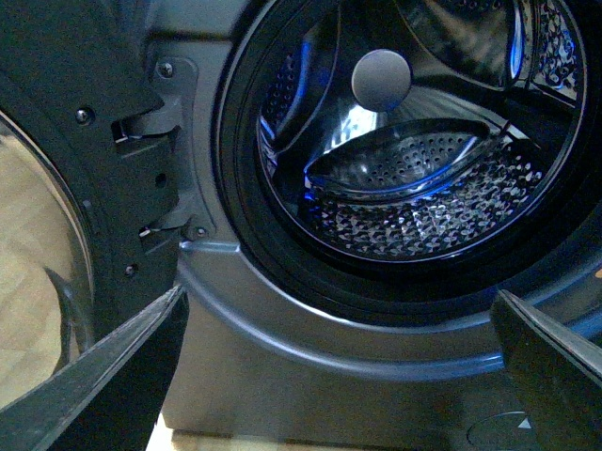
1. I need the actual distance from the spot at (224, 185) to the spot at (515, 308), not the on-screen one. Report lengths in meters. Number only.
0.286
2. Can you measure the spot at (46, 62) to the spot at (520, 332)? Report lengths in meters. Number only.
0.250
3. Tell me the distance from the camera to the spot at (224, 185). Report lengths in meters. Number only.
0.340
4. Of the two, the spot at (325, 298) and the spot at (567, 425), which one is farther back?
spot at (325, 298)
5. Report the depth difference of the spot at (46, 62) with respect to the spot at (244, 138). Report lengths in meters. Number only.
-0.120
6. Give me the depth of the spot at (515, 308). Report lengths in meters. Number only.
0.088
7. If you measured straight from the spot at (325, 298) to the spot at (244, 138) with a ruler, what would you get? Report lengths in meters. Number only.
0.205
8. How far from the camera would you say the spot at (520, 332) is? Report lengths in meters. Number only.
0.085
